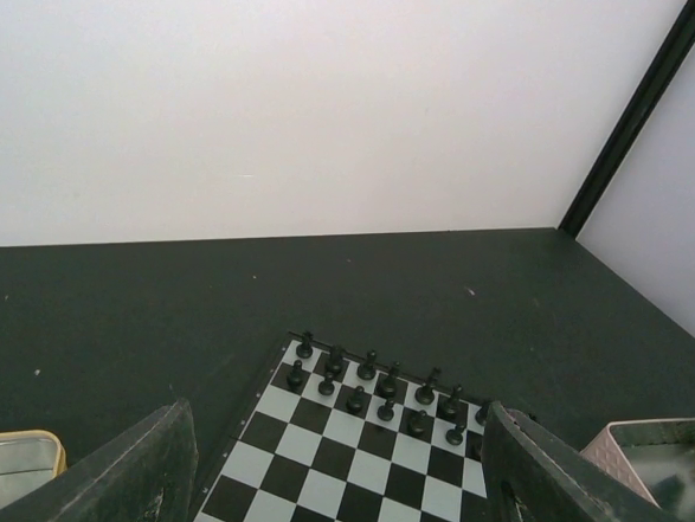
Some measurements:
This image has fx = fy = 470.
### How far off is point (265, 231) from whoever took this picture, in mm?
~675 mm

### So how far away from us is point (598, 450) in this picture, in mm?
~431 mm

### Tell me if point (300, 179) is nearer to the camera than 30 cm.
no

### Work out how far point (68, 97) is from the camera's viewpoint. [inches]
~18.9 in

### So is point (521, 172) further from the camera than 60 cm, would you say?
yes

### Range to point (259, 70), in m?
~0.535 m

